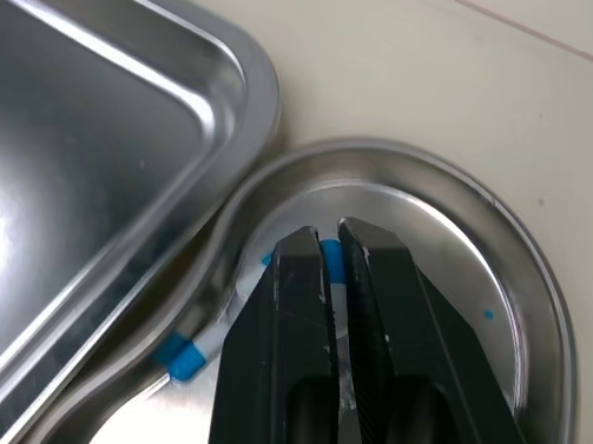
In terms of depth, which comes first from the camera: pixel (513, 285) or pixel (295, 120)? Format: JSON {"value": "pixel (513, 285)"}
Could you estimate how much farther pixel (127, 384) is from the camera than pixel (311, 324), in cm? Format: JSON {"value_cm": 6.2}
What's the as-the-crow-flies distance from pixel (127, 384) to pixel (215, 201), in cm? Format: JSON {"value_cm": 5.8}
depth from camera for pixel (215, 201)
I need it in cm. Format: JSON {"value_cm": 14.2}
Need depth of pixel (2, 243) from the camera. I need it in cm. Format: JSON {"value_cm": 15.5}
